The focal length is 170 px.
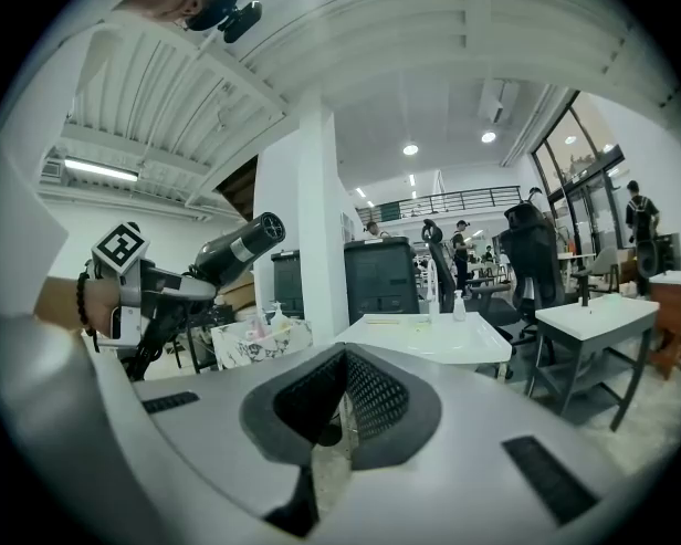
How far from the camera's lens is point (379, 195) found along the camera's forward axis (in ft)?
21.35

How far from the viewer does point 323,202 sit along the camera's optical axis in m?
1.02

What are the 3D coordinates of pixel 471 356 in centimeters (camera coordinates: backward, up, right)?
(-47.9, -31.4, 47.3)

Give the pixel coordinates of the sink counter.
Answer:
[432, 334]

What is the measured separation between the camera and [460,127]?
130.14 inches

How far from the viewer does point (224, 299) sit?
5.298ft

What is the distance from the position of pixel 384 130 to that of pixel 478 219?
4662mm

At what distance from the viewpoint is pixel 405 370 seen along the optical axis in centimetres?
7.2

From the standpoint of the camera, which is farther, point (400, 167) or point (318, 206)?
point (400, 167)

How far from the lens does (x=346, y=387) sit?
0.10 metres

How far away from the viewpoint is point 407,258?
119.0 centimetres

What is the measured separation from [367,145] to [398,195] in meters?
2.67

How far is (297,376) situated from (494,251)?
557.0 centimetres

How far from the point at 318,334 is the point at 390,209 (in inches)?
247.56

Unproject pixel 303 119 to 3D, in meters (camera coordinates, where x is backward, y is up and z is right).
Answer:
(-1.105, 1.305, -0.333)

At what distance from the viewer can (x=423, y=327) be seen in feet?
2.80

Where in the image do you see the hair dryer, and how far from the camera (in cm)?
(239, 247), 21.5 cm

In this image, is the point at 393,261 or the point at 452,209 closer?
the point at 393,261

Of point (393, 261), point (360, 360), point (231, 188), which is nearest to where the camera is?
point (360, 360)
